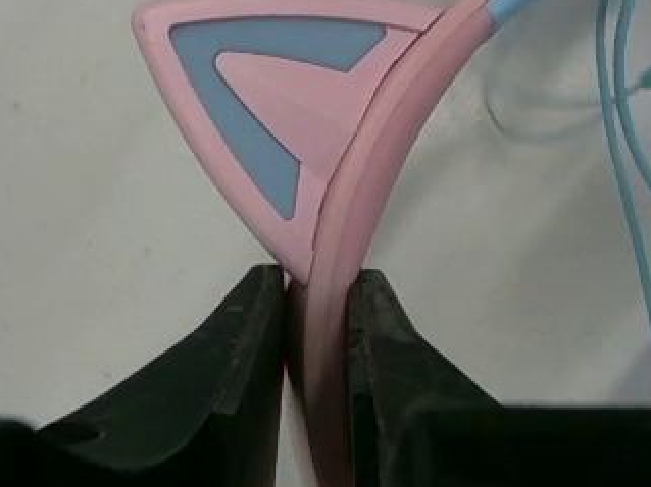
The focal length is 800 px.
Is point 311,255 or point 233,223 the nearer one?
point 311,255

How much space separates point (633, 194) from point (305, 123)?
0.814 ft

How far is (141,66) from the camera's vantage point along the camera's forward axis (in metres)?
0.36

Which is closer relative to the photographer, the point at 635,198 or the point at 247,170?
the point at 247,170

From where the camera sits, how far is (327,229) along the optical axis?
13.4 cm

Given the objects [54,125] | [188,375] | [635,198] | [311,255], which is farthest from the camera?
[54,125]

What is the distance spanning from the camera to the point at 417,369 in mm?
95

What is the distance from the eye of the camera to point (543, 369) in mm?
350

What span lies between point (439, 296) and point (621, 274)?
0.08m

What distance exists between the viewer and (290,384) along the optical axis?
0.458ft

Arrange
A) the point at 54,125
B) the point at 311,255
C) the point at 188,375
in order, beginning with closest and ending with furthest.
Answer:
the point at 188,375 → the point at 311,255 → the point at 54,125

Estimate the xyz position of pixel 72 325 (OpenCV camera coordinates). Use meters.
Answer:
(-0.115, 0.036, 0.370)

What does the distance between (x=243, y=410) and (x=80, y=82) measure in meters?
0.30

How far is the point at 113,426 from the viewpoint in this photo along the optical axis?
0.08 metres

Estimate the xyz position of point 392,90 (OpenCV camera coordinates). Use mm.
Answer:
(12, -27, 136)

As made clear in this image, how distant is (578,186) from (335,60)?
0.23m

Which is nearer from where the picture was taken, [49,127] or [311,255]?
[311,255]

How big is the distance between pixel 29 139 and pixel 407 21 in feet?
0.90

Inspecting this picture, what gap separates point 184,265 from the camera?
364 mm

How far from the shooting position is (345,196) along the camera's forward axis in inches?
5.28

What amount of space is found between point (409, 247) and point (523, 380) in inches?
2.99

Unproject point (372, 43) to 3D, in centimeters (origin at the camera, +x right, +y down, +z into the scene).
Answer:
(0.8, -3.6, 13.9)

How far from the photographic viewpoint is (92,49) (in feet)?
1.19
